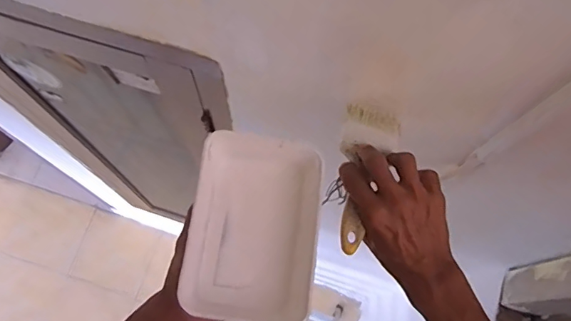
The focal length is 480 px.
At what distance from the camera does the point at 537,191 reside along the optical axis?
694mm

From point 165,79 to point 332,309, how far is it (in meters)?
1.595

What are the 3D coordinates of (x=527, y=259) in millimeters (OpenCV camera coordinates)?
(470, 192, 939)

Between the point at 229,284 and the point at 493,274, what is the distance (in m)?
0.787

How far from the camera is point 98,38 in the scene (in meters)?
0.650

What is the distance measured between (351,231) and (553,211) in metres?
0.444

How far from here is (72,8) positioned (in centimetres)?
61.1

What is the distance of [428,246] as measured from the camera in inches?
17.27

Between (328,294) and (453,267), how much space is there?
6.966ft

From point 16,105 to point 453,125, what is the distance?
3.803 feet

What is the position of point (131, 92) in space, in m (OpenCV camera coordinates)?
(-0.414, -0.182, 1.286)

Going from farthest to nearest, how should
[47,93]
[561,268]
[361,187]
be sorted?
[47,93]
[561,268]
[361,187]

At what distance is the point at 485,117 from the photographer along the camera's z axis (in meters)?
0.536

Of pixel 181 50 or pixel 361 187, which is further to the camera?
pixel 181 50

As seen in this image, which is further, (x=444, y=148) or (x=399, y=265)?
(x=444, y=148)

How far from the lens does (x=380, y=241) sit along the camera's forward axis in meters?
0.454

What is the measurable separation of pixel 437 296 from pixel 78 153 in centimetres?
144.4

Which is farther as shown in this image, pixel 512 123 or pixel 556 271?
pixel 556 271

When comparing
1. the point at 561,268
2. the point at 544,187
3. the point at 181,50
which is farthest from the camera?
the point at 561,268

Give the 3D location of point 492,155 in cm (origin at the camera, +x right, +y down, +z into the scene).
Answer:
(24.8, -0.6, 58.6)

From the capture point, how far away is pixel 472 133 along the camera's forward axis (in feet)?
1.883

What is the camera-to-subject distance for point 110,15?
595 mm

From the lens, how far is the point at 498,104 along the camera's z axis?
506mm
